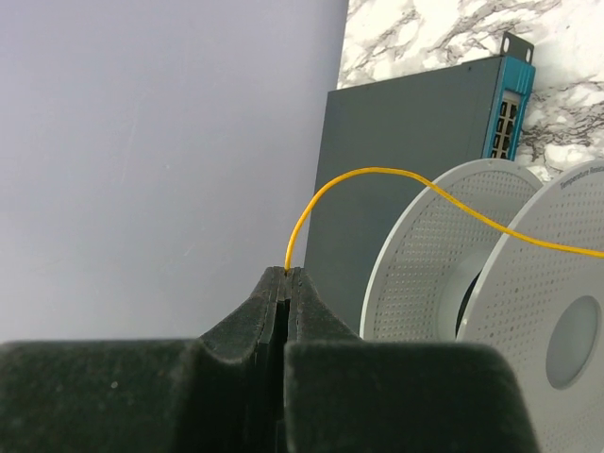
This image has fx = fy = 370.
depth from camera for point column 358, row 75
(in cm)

56.4

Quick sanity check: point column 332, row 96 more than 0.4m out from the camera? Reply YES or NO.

YES

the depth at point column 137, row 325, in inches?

23.1

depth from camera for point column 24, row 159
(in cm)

48.2

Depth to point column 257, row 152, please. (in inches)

24.5

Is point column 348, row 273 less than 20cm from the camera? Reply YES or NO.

NO

